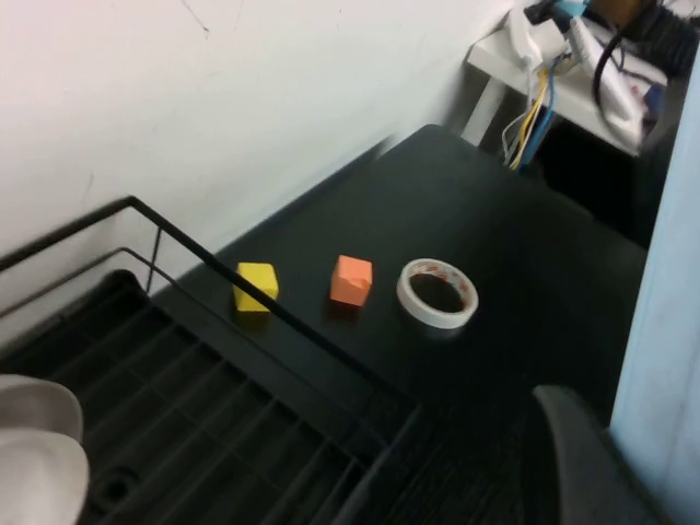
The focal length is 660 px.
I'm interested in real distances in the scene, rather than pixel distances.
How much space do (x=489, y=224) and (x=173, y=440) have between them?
561 mm

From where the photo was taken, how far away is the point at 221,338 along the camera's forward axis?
2.197ft

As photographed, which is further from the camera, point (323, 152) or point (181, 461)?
point (323, 152)

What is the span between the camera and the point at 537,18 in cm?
124.4

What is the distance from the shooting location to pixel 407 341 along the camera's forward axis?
2.405ft

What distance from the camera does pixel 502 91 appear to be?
3.945 ft

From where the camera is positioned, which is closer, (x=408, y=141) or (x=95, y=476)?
(x=95, y=476)

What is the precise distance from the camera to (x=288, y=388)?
64.4 centimetres

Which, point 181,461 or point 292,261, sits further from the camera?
point 292,261

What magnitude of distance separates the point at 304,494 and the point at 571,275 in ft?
2.848

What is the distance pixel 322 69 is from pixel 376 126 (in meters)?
0.252

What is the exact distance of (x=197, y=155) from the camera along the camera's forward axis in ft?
2.020

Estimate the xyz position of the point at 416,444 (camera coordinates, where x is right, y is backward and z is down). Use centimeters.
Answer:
(6.7, -63.6, 16.6)

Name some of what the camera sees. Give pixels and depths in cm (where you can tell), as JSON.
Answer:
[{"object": "rack", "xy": [220, 383], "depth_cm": 61.9}, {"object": "plate", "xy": [39, 479]}]

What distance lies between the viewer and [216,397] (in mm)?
608

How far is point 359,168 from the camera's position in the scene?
0.969m

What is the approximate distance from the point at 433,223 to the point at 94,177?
50.8 cm

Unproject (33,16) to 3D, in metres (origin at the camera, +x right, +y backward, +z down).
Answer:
(-0.180, -0.383, -0.147)
